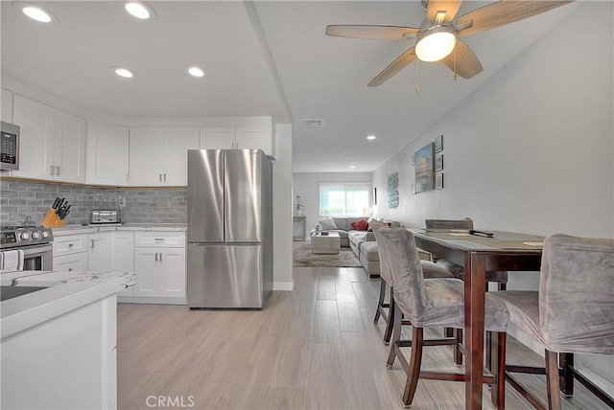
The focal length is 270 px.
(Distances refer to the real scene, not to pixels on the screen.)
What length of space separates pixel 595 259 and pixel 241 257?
8.96 feet

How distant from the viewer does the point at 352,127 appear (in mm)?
4434

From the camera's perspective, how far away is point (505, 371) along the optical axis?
1.51 meters

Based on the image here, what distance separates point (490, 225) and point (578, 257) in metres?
1.87

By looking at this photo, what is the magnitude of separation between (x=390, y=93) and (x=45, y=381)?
11.3ft

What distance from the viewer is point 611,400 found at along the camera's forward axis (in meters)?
1.36

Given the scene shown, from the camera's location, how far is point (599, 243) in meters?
1.10

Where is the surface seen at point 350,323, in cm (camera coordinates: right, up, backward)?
(43, -116, -267)

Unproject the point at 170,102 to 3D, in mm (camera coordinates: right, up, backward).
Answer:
(-1503, 1134, -2984)

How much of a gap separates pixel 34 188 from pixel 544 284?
14.1 ft

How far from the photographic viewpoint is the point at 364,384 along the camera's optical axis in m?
1.74

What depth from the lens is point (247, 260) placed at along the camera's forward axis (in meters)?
3.03

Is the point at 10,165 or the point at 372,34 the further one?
the point at 10,165

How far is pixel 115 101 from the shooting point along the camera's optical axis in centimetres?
297

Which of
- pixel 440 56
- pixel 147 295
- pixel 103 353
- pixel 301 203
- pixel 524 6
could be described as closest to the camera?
pixel 103 353

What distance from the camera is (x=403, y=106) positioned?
3.55 meters

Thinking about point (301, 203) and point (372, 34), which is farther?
point (301, 203)

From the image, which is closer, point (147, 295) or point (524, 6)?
point (524, 6)

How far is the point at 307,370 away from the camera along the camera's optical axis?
189cm

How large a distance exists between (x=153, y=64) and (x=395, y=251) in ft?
7.71

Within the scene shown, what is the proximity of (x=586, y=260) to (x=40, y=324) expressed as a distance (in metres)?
1.79

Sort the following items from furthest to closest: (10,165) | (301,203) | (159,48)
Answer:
(301,203) > (10,165) > (159,48)

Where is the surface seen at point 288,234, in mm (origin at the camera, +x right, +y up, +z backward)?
(-258, -403, -3742)
